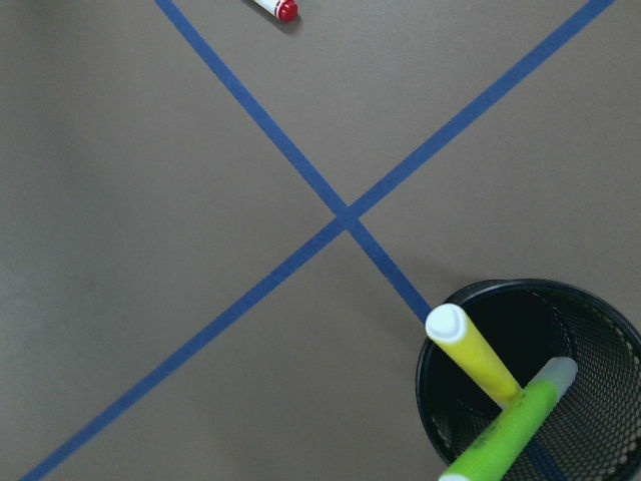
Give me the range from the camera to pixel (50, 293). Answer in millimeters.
354mm
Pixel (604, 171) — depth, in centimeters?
26.3cm
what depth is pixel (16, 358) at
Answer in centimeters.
35.8cm
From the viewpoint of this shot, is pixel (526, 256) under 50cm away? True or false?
True
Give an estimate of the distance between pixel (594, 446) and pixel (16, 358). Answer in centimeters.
39.1cm
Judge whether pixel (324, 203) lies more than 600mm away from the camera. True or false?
False
